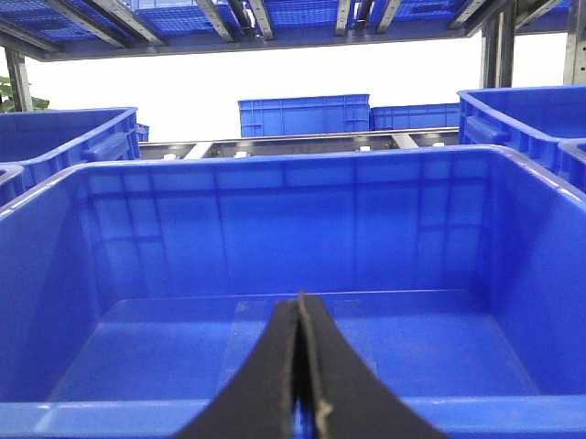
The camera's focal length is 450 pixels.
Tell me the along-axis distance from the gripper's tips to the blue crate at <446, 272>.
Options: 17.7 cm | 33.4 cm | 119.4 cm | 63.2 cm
33.4 cm
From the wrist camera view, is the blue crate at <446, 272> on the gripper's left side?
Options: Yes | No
No
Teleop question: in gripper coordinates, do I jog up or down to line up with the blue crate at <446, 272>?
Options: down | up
down
